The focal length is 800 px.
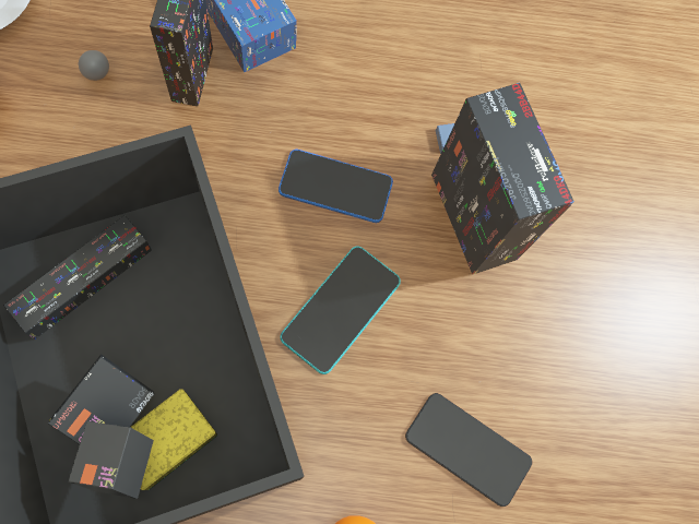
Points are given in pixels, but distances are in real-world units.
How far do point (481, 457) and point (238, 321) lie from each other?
340 millimetres

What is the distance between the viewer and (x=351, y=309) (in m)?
1.006

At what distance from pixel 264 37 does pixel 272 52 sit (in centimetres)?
4.7

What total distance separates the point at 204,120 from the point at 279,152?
0.110 m

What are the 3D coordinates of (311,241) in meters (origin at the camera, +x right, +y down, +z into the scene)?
(-0.049, -0.026, 1.036)

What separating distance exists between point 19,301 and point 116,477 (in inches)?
10.70

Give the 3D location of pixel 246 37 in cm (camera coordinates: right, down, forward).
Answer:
(-13.4, -29.2, 103.5)

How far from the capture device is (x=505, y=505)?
0.954 meters

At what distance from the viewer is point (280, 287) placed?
101.5 centimetres

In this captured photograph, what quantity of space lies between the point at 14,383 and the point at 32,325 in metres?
0.075

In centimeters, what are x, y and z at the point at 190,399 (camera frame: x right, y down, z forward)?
(-18.9, 16.3, 94.3)

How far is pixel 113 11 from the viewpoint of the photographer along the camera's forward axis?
1.108m

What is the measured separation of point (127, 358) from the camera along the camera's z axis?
3.189 feet

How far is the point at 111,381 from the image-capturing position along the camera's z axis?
88.3 centimetres

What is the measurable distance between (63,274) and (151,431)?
21.8 cm

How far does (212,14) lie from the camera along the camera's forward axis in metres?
1.099

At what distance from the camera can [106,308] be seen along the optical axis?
98.7 cm

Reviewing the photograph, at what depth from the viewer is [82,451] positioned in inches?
32.26
